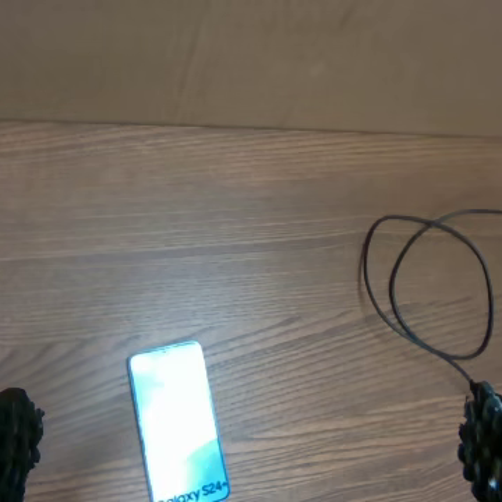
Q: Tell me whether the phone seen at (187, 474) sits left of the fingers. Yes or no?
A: yes
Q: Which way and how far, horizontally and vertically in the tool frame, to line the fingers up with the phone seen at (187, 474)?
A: Move the gripper 66 millimetres left and 317 millimetres down.
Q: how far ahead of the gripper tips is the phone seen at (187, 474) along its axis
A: 229 millimetres or so.
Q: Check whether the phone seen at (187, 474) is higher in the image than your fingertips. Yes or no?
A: No.
